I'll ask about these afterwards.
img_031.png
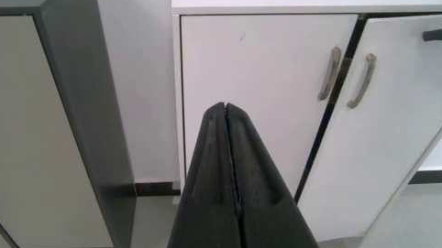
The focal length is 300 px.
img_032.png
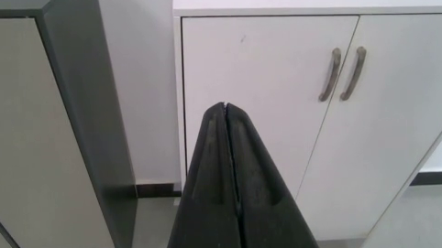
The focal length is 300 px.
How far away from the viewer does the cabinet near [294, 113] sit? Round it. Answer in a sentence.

The camera depth at the cabinet near [294, 113] is 51 cm.

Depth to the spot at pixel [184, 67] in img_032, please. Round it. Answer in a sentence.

The spot at pixel [184, 67] in img_032 appears at a camera distance of 42 cm.

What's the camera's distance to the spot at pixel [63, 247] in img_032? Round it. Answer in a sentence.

In camera coordinates, the spot at pixel [63, 247] in img_032 has a depth of 71 cm.

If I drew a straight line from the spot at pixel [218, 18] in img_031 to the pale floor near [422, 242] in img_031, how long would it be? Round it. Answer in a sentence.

The 3D distance between the spot at pixel [218, 18] in img_031 and the pale floor near [422, 242] in img_031 comes to 97 cm.

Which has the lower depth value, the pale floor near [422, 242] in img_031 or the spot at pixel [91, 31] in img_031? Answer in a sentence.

Looking at the pale floor near [422, 242] in img_031 and the spot at pixel [91, 31] in img_031, what sits nearer the lens is the spot at pixel [91, 31] in img_031.

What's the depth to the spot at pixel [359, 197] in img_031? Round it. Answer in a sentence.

The camera depth at the spot at pixel [359, 197] in img_031 is 69 cm.

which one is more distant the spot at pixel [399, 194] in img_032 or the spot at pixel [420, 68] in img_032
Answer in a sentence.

For the spot at pixel [399, 194] in img_032 versus the spot at pixel [420, 68] in img_032, the deeper object is the spot at pixel [399, 194] in img_032.

